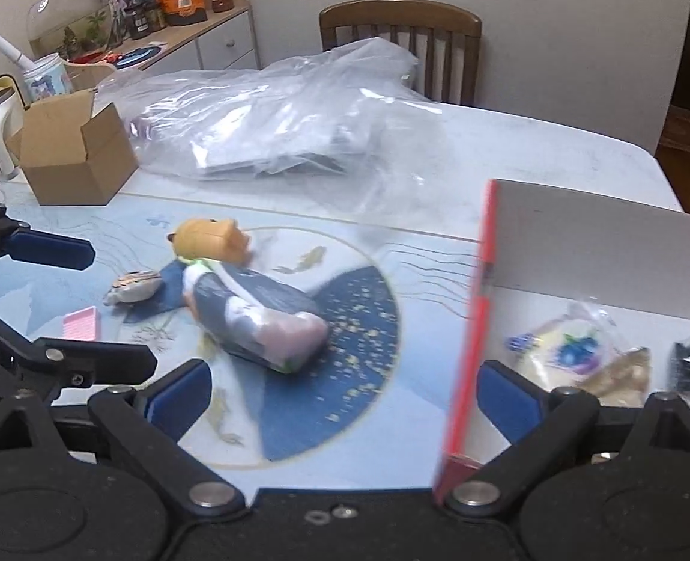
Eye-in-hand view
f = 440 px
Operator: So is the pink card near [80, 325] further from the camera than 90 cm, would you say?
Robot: No
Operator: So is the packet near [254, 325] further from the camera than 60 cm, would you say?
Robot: No
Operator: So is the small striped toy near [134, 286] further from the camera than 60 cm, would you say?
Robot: No
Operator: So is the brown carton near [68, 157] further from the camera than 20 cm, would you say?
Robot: Yes
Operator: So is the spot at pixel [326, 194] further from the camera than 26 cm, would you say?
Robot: Yes
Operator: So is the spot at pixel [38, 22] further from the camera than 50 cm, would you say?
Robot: Yes
